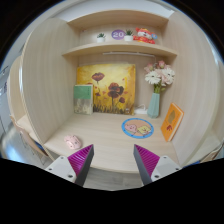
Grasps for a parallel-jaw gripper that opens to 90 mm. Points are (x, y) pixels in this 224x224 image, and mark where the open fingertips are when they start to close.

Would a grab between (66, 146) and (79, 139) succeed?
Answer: Yes

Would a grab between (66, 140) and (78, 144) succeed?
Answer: No

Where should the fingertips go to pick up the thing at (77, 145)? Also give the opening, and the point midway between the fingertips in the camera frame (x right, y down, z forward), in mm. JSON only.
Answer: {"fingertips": [[67, 146], [78, 138]], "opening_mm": 84, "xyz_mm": [-206, 164, 408]}

